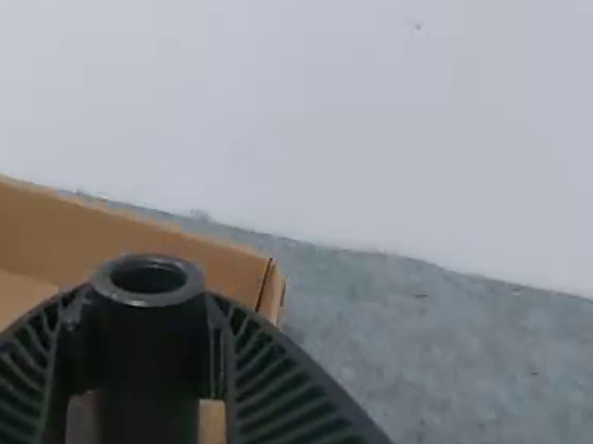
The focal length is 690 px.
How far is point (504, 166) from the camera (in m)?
0.36
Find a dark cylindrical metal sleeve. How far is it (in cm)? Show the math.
Position in the image: (162, 363)
Endpoints: (105, 375), (197, 368)
Apparent size = √((197 − 105)² + (375 − 368)²) = 92 px
True size ≈ 1.6 cm
Distance = focal length × true size / apparent size = 690 × 1.6 / 92 = 12.0 cm
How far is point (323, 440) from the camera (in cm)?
8.8
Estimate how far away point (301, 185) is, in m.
0.38
